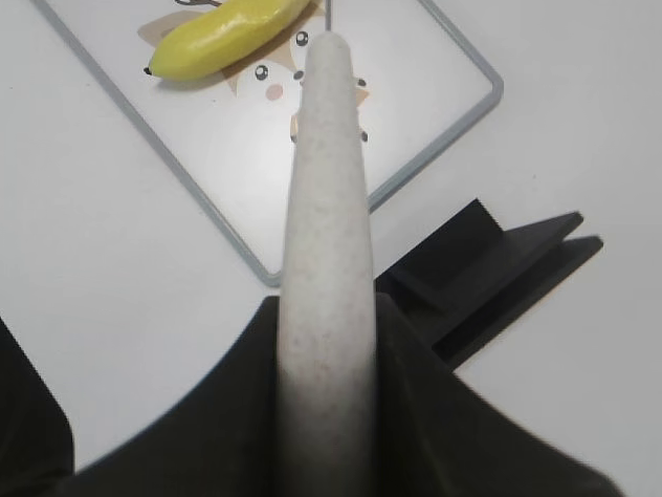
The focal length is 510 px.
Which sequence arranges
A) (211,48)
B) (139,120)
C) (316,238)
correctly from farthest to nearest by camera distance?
(139,120) > (211,48) > (316,238)

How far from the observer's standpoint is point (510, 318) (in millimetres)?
237

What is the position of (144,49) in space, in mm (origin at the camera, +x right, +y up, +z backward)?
(-135, 144, -370)

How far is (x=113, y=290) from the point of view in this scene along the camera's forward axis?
36.6 cm

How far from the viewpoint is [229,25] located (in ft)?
1.102

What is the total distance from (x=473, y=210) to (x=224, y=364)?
298 millimetres

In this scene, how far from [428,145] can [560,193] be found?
0.098 metres

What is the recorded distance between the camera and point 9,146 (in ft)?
1.229

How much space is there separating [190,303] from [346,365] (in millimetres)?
292

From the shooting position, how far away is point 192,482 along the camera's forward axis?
58mm

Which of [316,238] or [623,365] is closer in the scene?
[316,238]

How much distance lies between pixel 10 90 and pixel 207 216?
0.572 feet

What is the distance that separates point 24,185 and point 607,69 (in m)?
0.423

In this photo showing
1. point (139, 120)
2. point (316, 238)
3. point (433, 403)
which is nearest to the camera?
point (433, 403)

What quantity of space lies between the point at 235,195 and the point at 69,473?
22.0cm

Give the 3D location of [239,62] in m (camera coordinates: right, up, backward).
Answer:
(-0.066, 0.133, -0.366)

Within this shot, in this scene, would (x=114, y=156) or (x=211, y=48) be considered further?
(x=114, y=156)

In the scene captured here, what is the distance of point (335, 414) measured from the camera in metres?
0.088

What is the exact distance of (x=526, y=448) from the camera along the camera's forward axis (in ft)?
0.213

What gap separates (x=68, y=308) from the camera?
367mm

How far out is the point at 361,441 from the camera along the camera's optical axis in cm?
8.9

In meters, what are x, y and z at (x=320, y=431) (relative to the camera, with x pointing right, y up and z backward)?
(-0.002, -0.031, -0.087)

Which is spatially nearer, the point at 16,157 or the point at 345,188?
the point at 345,188
